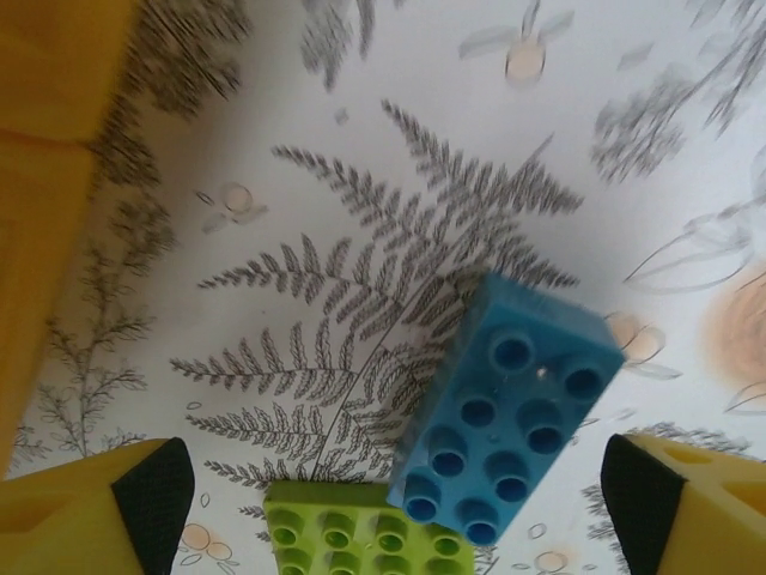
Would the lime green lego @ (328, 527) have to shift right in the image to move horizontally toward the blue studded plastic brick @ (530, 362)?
yes
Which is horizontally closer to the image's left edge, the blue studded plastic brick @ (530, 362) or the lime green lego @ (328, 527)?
the lime green lego
